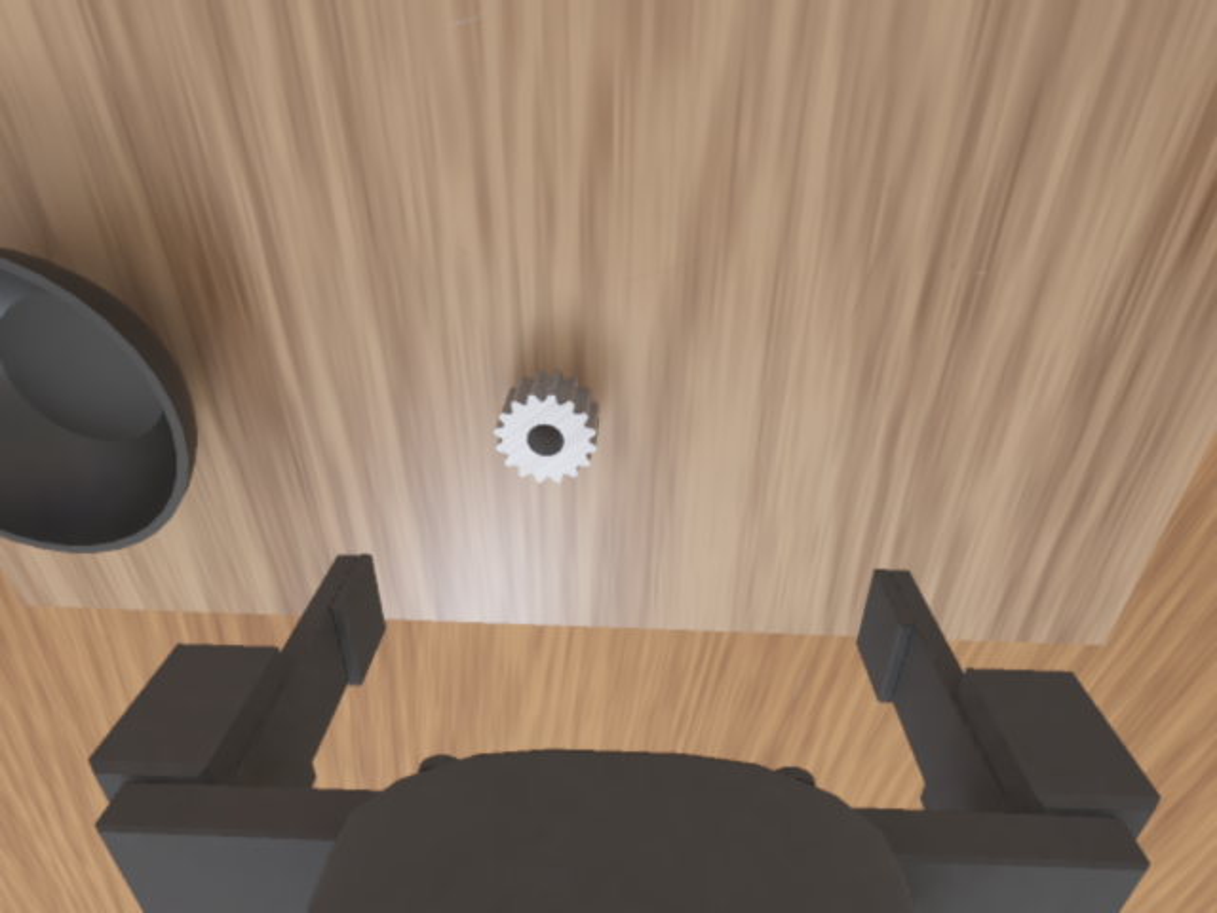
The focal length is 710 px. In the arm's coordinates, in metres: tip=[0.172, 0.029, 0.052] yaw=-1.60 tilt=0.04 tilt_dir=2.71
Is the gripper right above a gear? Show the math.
Gear: at (546, 442)
Where the gripper would land: (632, 359)
Offset right in the image ≈ -0.026 m
Offset up in the image ≈ -0.025 m
Image right, in the arm's axes = (cos(yaw), sin(yaw)) = (cos(-1.60), sin(-1.60)) = (-0.029, -1.000)
Image up, in the arm's axes = (-sin(yaw), cos(yaw)) = (1.000, -0.029)
Move = offset right × image right + offset up × image up = -0.026 × (-0.029, -1.000) + (-0.025) × (1.000, -0.029) = (-0.024, 0.027) m
New position = tip + move = (0.172, 0.029) + (-0.024, 0.027) = (0.148, 0.056) m
Length of the move = √((-0.024)² + 0.027²) = 0.036 m
Lined up (within 0.02 m)? 0.036 ≥ 0.02, so no
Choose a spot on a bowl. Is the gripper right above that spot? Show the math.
Bowl: at (86, 415)
Where the gripper would land: (632, 359)
Offset right in the image ≈ -0.174 m
Offset up in the image ≈ -0.024 m
Image right, in the arm's axes = (cos(yaw), sin(yaw)) = (cos(-1.60), sin(-1.60)) = (-0.029, -1.000)
Image up, in the arm's axes = (-sin(yaw), cos(yaw)) = (1.000, -0.029)
Move = offset right × image right + offset up × image up = -0.174 × (-0.029, -1.000) + (-0.024) × (1.000, -0.029) = (-0.019, 0.175) m
New position = tip + move = (0.172, 0.029) + (-0.019, 0.175) = (0.153, 0.204) m
Length of the move = √((-0.019)² + 0.175²) = 0.176 m
Lined up (within 0.02 m)? 0.176 ≥ 0.02, so no
